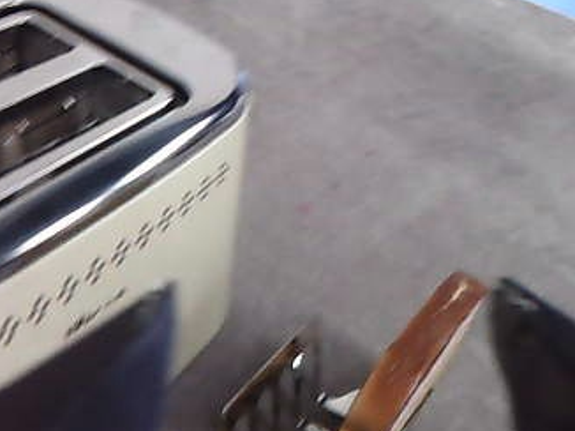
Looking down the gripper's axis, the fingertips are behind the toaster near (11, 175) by 16 centimetres.
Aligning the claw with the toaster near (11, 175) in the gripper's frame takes 12 centimetres left and 4 centimetres down.
